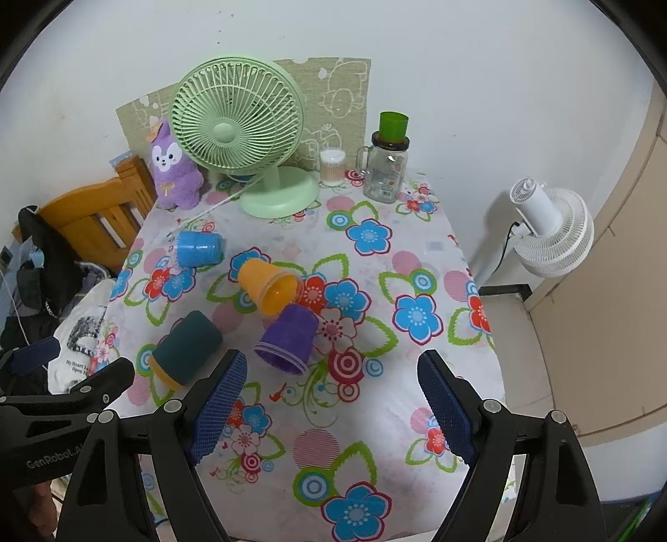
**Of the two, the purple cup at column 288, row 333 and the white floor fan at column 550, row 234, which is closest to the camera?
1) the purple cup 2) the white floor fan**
1

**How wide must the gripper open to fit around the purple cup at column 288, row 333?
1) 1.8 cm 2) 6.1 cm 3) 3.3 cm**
2

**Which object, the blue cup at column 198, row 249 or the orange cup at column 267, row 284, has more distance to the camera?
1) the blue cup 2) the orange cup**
1

